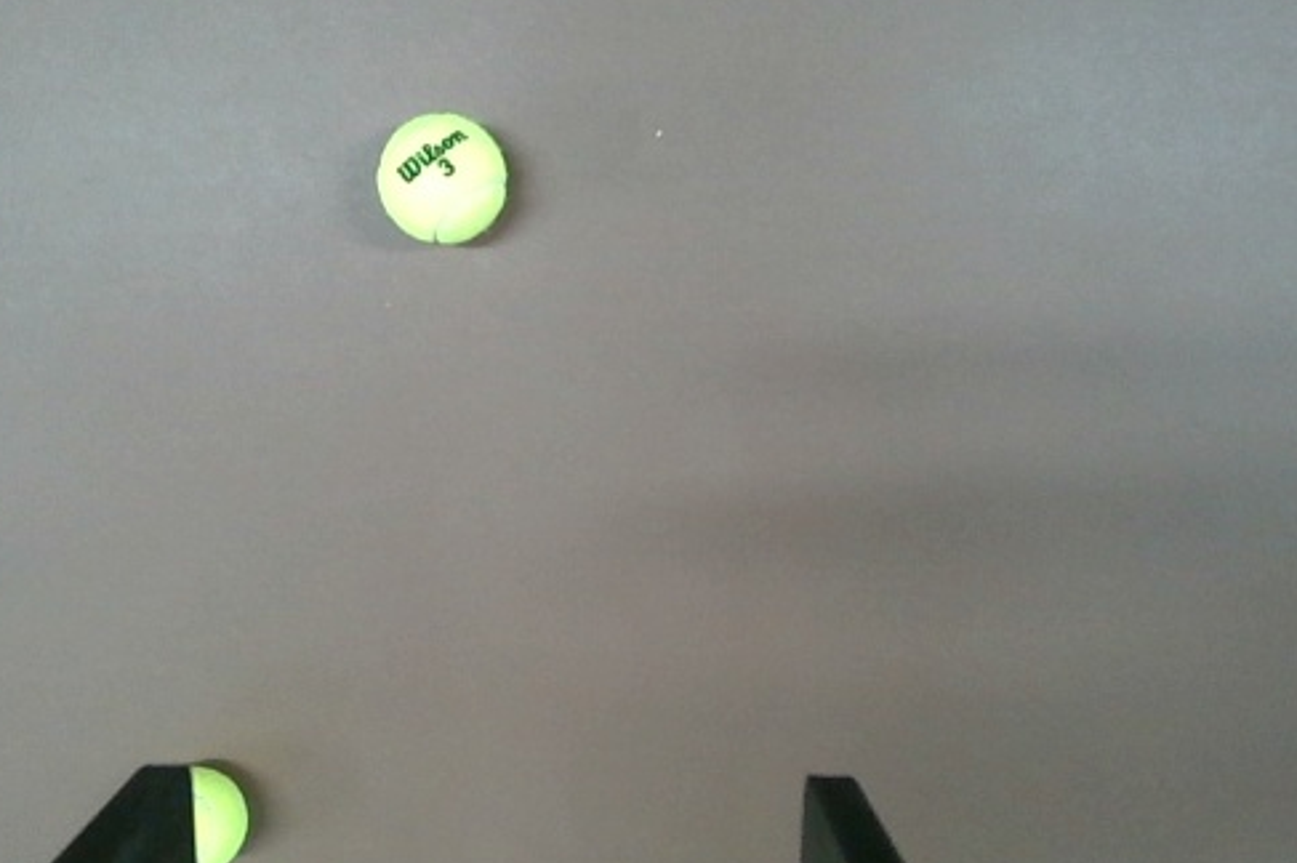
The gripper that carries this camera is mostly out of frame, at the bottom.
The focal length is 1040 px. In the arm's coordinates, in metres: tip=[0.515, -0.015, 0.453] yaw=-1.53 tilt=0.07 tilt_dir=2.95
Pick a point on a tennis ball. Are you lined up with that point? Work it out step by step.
Tennis ball: at (440, 163)
Spot straight below the gripper: (560, 426)
Error right in the image ≈ -0.057 m
Error up in the image ≈ 0.146 m
Image right, in the arm's axes = (cos(yaw), sin(yaw)) = (cos(-1.53), sin(-1.53)) = (0.041, -0.999)
Image up, in the arm's axes = (-sin(yaw), cos(yaw)) = (0.999, 0.041)
Move = error right × image right + error up × image up = -0.057 × (0.041, -0.999) + 0.146 × (0.999, 0.041) = (0.144, 0.063) m
Target = tip + move = (0.515, -0.015) + (0.144, 0.063) = (0.659, 0.048) m
Distance to move = √(0.144² + 0.063²) = 0.157 m
Lined up (within 0.02 m)? 0.157 ≥ 0.02, so no
